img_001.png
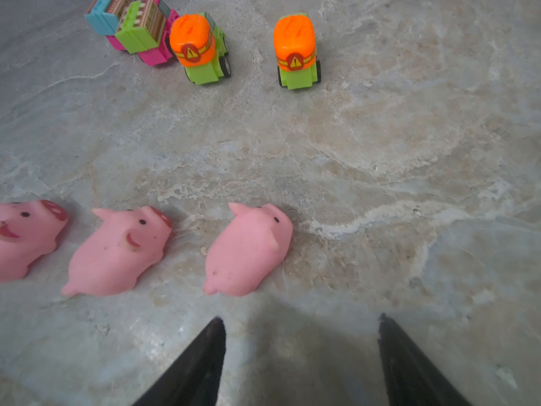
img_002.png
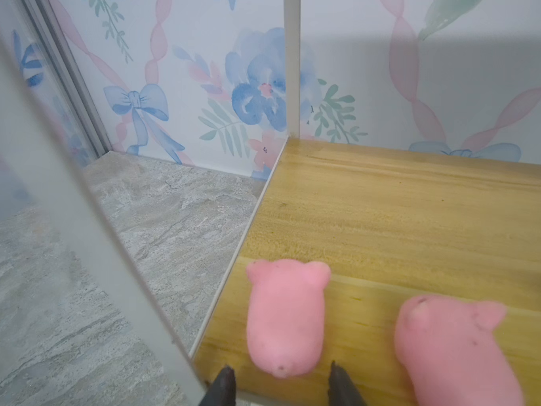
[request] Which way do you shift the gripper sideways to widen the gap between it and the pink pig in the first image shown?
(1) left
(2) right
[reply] (2) right
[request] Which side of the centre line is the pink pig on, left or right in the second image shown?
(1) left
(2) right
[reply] (2) right
